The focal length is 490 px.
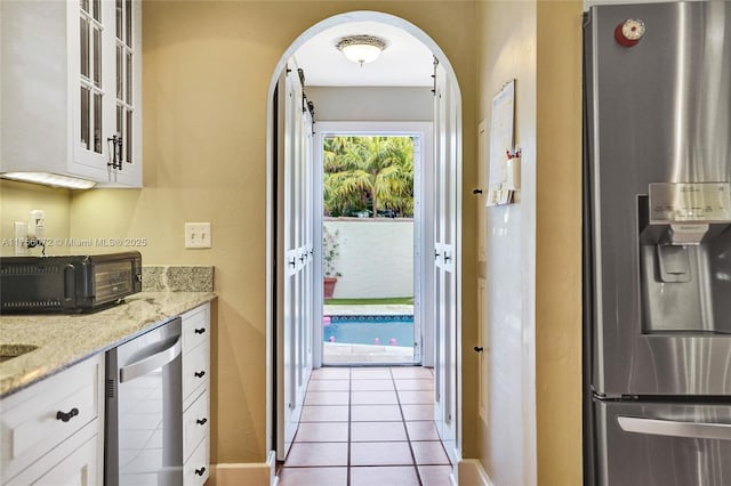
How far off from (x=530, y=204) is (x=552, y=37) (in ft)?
1.71

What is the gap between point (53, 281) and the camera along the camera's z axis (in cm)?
156

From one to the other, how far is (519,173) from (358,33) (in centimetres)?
218

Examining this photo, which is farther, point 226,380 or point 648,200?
point 226,380

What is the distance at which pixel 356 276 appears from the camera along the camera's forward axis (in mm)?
7098

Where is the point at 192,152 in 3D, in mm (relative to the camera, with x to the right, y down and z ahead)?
(-779, -409, 2229)

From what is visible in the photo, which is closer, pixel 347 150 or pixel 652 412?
pixel 652 412

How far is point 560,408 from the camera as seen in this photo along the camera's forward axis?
1528 mm

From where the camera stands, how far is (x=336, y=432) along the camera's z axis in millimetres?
3059

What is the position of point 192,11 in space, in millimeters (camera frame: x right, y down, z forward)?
(-775, -1036, 2217)

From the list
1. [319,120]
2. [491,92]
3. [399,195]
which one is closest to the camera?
[491,92]

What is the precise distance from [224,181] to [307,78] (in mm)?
2413

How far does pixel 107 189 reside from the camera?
2227mm

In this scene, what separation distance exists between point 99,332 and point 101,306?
47 cm

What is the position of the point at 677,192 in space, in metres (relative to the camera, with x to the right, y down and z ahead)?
(0.89, -0.14, 1.41)

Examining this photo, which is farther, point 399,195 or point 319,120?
point 399,195

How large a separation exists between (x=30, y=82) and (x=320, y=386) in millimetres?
3017

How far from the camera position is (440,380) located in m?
3.01

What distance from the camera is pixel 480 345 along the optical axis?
225 centimetres

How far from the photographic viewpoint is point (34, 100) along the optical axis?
1.64 metres

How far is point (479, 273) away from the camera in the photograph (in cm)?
227

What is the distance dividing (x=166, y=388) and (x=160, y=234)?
81 cm

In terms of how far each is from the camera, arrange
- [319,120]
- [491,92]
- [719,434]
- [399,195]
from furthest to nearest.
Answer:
[399,195] → [319,120] → [491,92] → [719,434]
